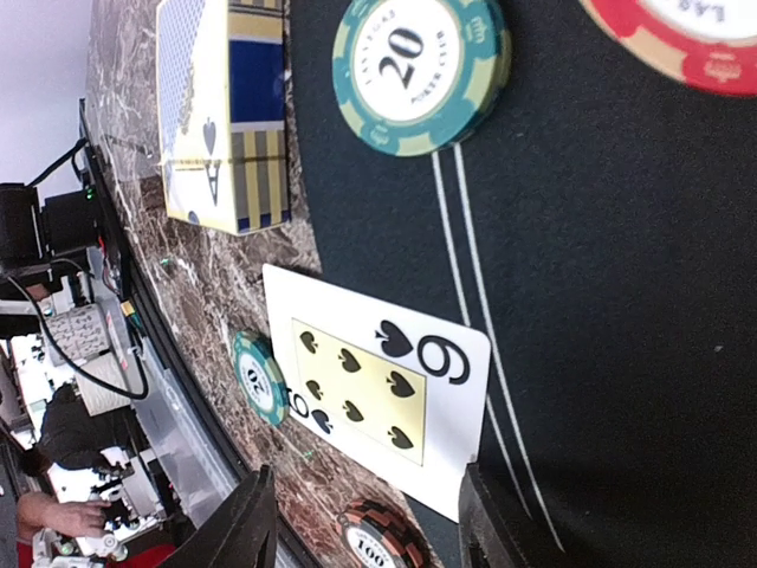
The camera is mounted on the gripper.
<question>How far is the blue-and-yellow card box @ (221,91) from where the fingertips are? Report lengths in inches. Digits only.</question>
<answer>4.5</answer>
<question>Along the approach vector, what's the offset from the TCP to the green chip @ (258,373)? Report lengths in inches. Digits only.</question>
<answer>2.6</answer>
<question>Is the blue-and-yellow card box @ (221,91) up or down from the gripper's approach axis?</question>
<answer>up</answer>
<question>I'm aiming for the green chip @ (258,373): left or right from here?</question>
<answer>left</answer>
